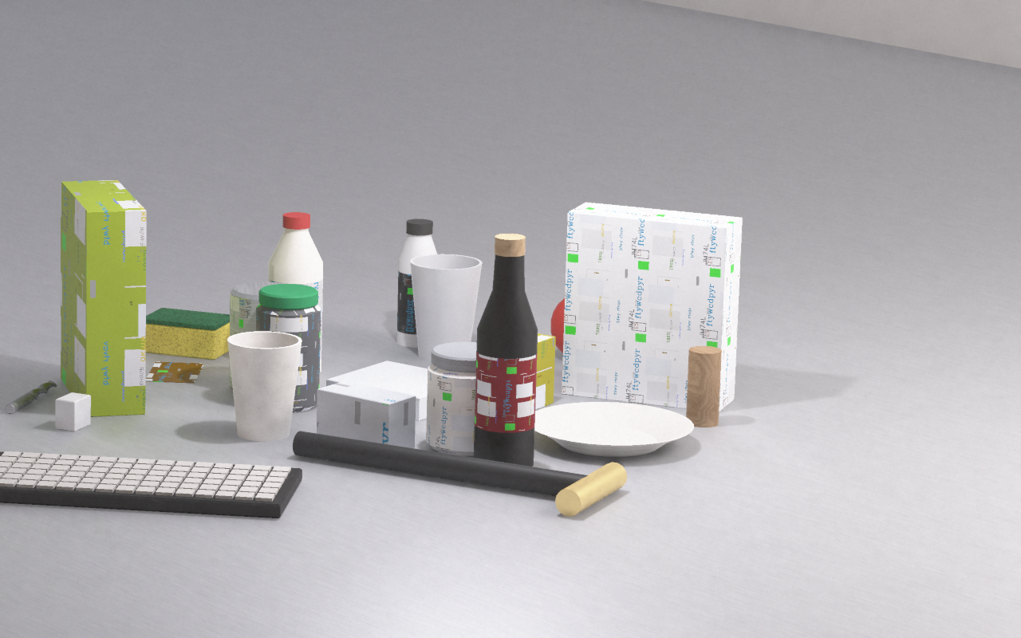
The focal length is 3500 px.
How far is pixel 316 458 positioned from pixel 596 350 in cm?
40.1

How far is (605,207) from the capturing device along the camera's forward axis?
12.270 ft

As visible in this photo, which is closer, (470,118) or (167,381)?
(167,381)

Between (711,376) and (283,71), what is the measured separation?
7.522 feet

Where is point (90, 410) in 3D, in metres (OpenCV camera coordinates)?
(-0.430, 0.093, 3.577)

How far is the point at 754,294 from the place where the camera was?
426.1cm

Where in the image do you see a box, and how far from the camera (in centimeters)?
(648, 301), 370.3 centimeters

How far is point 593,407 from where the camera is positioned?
3.637 meters

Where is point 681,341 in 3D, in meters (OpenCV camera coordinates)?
(0.181, 0.024, 3.699)

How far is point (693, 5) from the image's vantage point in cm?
664.0

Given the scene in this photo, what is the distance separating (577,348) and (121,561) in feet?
2.505

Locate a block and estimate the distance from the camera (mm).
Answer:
(72, 411), 3548 mm

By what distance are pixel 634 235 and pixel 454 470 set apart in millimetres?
418

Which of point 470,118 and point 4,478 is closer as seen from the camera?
point 4,478

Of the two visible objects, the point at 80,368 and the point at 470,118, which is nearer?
the point at 80,368

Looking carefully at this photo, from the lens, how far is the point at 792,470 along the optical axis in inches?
137.31

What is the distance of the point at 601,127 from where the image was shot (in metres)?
5.368

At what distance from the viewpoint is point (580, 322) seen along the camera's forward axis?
373.4 cm

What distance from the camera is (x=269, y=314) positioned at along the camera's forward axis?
3628mm
